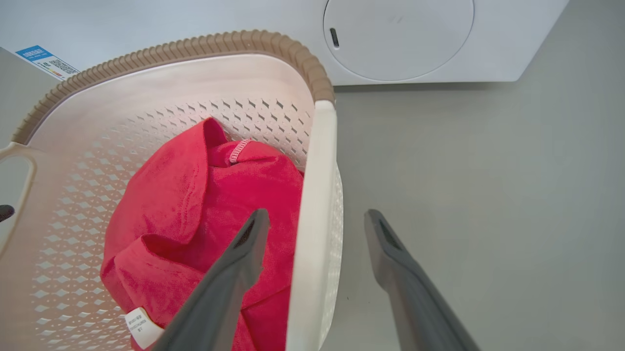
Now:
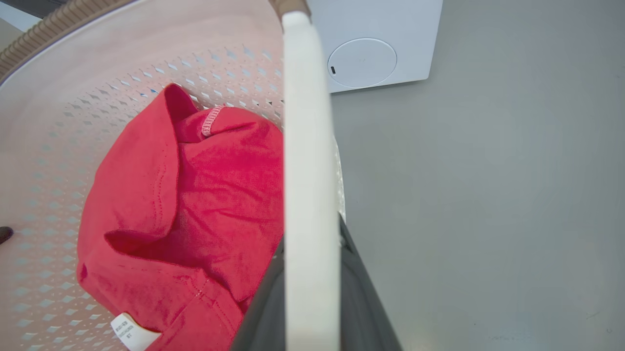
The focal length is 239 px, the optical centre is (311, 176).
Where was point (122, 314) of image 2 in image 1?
[138, 308]
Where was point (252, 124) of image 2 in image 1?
[272, 157]
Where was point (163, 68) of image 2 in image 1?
[206, 105]
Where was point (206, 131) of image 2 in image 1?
[233, 159]
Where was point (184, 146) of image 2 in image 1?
[213, 169]
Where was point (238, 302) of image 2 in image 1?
[242, 309]
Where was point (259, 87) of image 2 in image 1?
[282, 129]
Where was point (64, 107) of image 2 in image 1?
[113, 122]
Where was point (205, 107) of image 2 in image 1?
[233, 138]
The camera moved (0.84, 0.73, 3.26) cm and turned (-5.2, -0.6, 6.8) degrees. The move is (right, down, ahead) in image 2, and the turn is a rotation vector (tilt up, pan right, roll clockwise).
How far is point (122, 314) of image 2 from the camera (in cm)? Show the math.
In image 1: (138, 308)
Lens distortion: too large to triangulate
Depth by eye ≈ 14.8 cm
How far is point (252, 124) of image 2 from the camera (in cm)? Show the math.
In image 1: (272, 157)
Lens distortion: small
Without the rotation = (272, 157) rotated by (5.2, 0.6, -6.8) degrees = (271, 140)
Disparity in x = 271 - 252 = 19 px
Pixels from centre = 271 - 311 = -40 px
Depth = (focal length · move right - pixels from centre · move ahead) / disparity = (239 · 0.84 - (-40) · 3.26) / 19 = (200.76 - (-130.4)) / 19 = 331.16 / 19 = 17.4 cm
